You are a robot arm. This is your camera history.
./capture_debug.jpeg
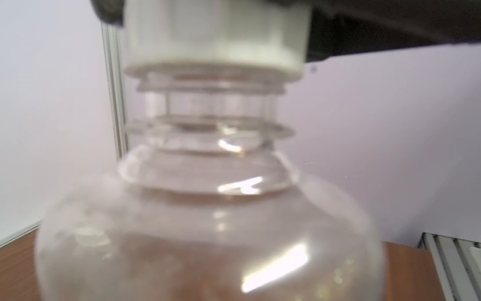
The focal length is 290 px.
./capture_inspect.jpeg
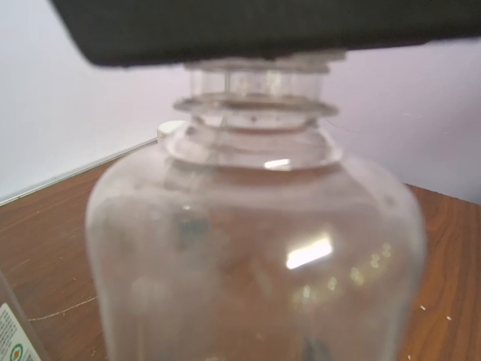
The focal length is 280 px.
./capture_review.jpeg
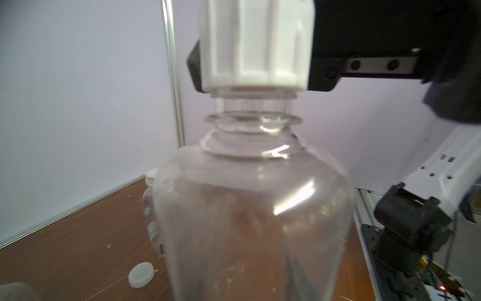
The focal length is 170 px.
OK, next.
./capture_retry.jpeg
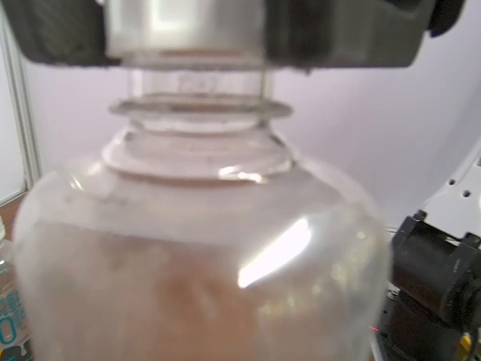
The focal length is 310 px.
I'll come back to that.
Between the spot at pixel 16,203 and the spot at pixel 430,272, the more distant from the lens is the spot at pixel 16,203.
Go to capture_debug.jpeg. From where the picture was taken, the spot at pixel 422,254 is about 55 centimetres away.
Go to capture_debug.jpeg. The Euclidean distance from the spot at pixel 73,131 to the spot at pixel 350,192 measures 59 centimetres.
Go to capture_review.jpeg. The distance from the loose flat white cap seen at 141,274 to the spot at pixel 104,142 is 39 centimetres.
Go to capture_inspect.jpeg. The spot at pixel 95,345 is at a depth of 26 centimetres.
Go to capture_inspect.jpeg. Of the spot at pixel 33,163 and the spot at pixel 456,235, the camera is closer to the spot at pixel 456,235.
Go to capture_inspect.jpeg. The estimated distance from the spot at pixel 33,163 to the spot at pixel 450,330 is 64 centimetres.
